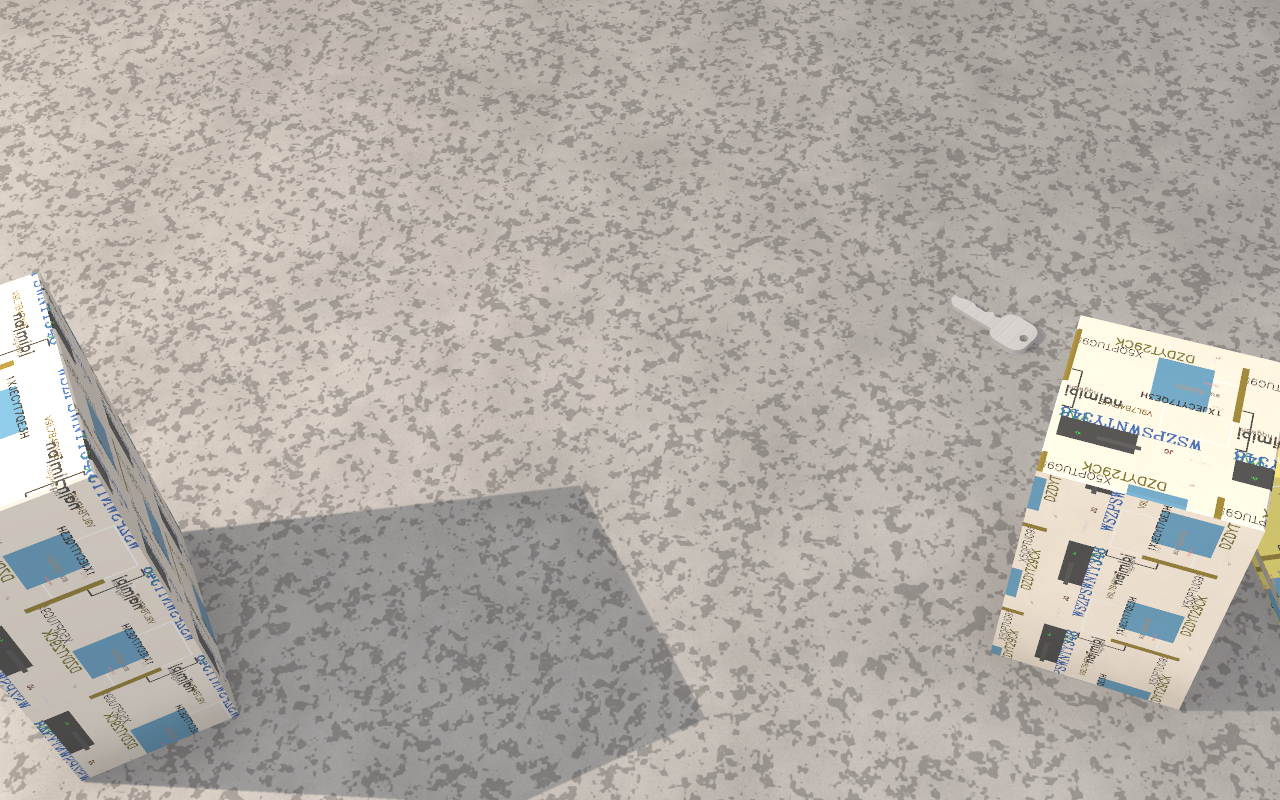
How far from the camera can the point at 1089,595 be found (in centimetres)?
52.5

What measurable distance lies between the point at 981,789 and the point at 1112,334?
17.2cm

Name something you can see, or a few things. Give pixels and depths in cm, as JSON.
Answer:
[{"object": "box", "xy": [1142, 510], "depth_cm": 47.8}]

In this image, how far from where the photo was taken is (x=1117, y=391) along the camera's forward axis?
500 mm

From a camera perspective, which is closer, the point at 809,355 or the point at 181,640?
the point at 181,640

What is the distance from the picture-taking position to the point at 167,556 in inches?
21.78

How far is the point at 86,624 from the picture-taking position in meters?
0.503

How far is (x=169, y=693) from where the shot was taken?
55.1 cm

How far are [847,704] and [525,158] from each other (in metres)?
0.344

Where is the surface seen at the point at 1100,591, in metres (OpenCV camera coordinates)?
(0.161, 0.067, 0.520)

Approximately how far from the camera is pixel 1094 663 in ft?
1.825

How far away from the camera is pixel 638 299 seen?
705 millimetres

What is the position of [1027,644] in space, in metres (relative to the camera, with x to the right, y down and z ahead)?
(0.147, 0.093, 0.564)

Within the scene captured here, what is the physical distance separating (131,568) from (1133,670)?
35.8cm

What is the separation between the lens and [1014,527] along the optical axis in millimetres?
614

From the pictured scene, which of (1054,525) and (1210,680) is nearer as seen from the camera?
(1054,525)

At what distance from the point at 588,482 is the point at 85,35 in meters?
0.444

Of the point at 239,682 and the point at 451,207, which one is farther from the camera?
the point at 451,207
